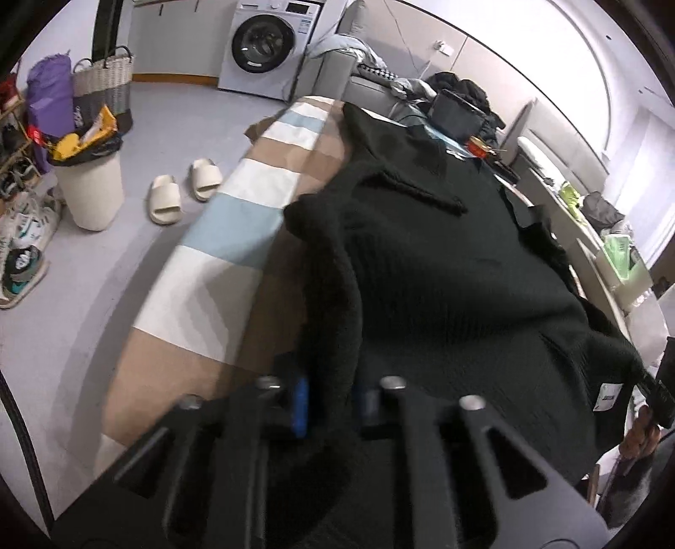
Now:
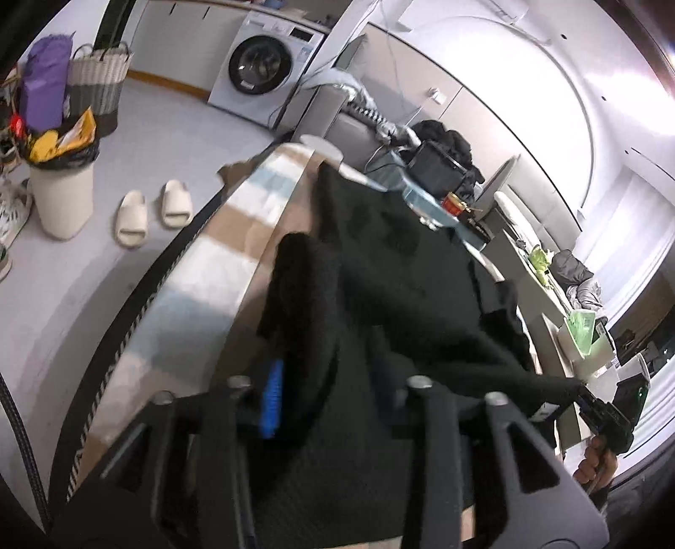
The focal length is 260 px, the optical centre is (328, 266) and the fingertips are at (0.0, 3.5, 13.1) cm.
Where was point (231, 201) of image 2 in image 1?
[266, 135]
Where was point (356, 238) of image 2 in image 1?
[387, 156]
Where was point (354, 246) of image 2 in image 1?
[387, 161]
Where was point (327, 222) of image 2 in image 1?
[359, 145]
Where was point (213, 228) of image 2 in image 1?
[254, 155]
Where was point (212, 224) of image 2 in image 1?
[251, 153]
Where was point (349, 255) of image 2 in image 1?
[384, 165]
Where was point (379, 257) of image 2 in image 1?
[412, 170]
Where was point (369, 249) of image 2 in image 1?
[401, 164]
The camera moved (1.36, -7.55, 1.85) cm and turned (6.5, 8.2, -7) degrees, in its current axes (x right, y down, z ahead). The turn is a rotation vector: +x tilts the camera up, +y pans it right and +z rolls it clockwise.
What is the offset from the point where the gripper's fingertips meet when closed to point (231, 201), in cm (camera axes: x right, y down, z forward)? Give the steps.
Same point in image 1: (266, 135)
Lens distortion: too large to triangulate
Estimated depth ~ 31.4 cm
Right of the camera ~ -12.6 cm
Down from the camera ~ -8.5 cm
Offset = (right, down, depth) - fingertips = (-12.6, -8.5, 31.4) - (0.0, 3.5, 13.1) = (-12.6, -12.0, 18.3) cm
Between the fingers? no
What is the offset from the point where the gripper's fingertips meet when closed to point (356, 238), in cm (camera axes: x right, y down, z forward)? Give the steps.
Same point in image 1: (387, 156)
Lens distortion: too large to triangulate
Estimated depth ~ 36.2 cm
Right of the camera = (x - centre x) * depth / focal length = (356 - 328) * 36.2 / 260 = 3.9 cm
Down from the camera = (y - centre y) * depth / focal length = (238 - 266) * 36.2 / 260 = -3.9 cm
Offset = (right, down, depth) - fingertips = (3.9, -3.9, 36.2) - (0.0, 3.5, 13.1) = (3.9, -7.4, 23.1) cm
Between the fingers? no
